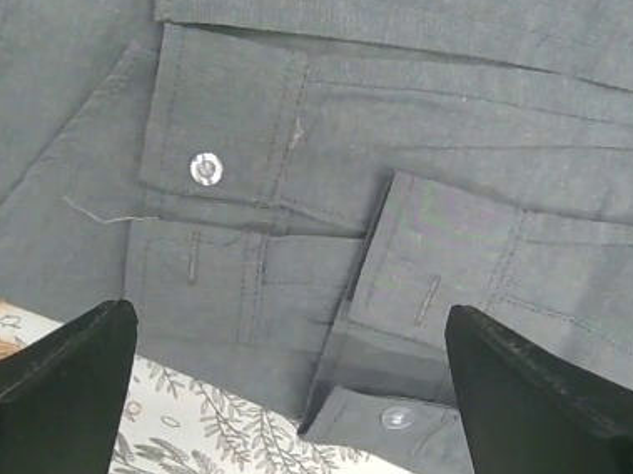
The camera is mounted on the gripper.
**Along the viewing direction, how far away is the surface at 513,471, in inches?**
4.2in

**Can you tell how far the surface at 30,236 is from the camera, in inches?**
9.5in

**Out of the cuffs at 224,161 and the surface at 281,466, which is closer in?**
The cuffs at 224,161

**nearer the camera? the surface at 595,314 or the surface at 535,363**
The surface at 535,363

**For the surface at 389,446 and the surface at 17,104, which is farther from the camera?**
The surface at 389,446

